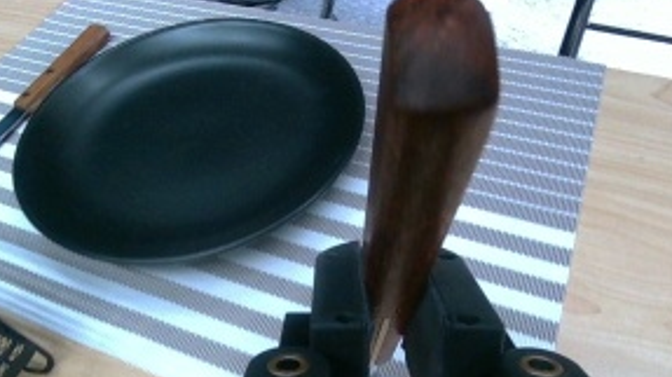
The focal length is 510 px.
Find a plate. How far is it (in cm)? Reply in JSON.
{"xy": [188, 141], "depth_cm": 32.3}
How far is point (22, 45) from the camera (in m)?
0.419
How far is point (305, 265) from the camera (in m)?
0.273
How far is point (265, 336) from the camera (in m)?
0.252
